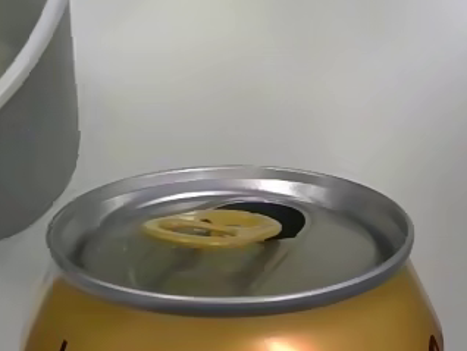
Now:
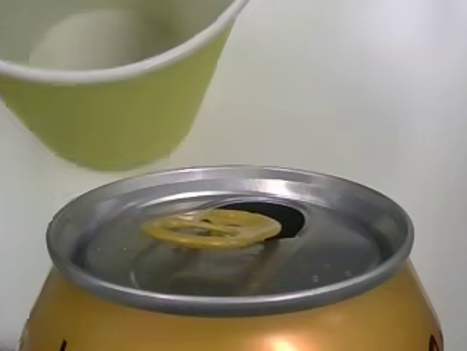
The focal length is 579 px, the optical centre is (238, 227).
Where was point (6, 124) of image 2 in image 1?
out of view
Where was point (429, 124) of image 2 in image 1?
out of view
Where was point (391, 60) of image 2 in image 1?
out of view
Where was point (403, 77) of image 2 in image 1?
out of view
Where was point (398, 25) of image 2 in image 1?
out of view
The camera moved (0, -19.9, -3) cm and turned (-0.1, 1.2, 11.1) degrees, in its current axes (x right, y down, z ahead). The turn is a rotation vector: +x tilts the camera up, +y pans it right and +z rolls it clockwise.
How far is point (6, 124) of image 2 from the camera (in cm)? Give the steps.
In image 1: out of view, so can't triangulate
Depth ~ 50.3 cm
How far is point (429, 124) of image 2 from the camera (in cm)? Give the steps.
In image 1: out of view, so can't triangulate
Depth ~ 55.9 cm
